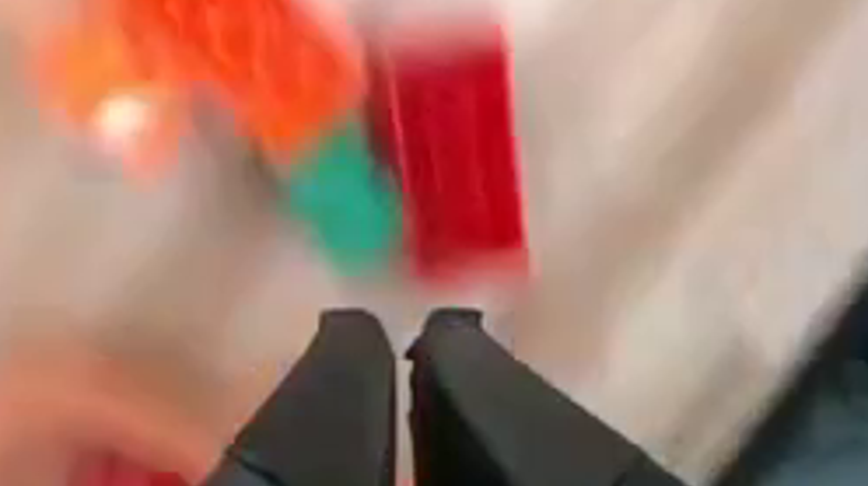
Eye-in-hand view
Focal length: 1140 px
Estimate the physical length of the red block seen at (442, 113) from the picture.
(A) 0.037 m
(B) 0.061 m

(B) 0.061 m

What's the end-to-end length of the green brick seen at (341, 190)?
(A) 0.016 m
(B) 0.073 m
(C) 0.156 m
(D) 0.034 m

(D) 0.034 m

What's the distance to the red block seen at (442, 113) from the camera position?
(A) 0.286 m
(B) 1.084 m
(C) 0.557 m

(A) 0.286 m

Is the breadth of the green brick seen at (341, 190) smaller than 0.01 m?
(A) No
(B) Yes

(A) No

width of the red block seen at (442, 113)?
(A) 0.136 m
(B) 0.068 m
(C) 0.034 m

(C) 0.034 m

